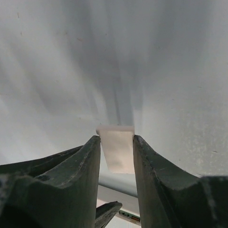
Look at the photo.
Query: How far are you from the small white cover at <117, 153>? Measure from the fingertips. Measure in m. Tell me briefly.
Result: The distance separating the small white cover at <117, 153> from the fingertips is 0.015 m.
